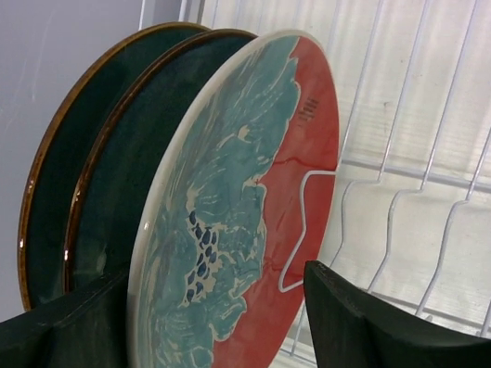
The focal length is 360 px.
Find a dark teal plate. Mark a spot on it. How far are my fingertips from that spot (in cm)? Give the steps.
Where the fingertips would meet: pixel (222, 267), depth ~ 14.9 cm
Dark teal plate: pixel (135, 138), depth ~ 13.2 cm
Forward = object depth - fingertip depth = 13.2 - 14.9 = -1.7 cm
Right of the fingertips ~ -3.2 cm
Down from the fingertips ~ -4.9 cm
Distance = sqrt(forward**2 + right**2 + down**2) = sqrt((-1.7)**2 + (-3.2)**2 + (-4.9)**2) = 6.1 cm
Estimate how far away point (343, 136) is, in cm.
29.1
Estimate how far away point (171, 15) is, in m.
0.339
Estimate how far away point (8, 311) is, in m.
0.291
